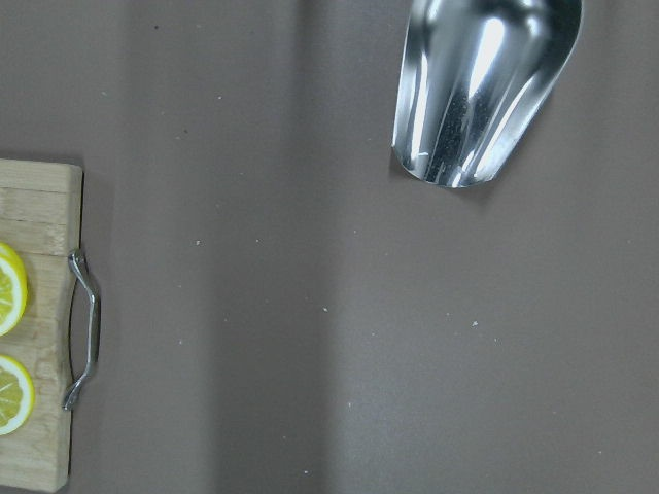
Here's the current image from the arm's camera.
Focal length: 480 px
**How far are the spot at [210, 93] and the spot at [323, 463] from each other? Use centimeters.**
27.9 centimeters

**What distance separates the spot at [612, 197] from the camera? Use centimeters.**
31.7 centimeters

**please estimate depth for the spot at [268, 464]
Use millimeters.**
350 millimeters

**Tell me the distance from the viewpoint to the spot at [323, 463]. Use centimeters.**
34.6 centimeters

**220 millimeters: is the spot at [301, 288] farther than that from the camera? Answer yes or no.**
yes

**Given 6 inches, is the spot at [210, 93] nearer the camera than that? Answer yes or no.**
no

